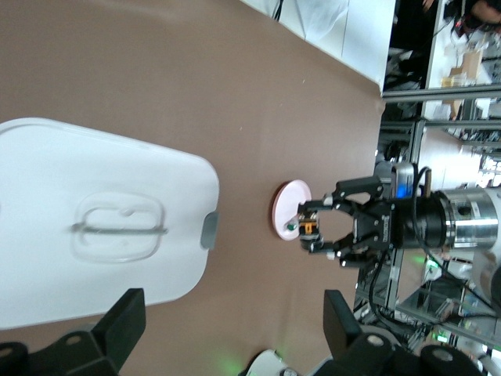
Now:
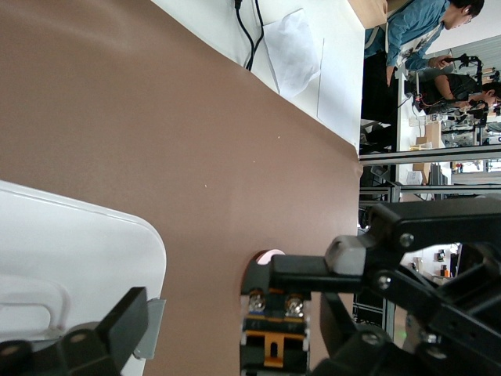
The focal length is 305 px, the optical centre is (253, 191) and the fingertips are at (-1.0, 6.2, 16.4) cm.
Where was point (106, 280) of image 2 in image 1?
[183, 198]
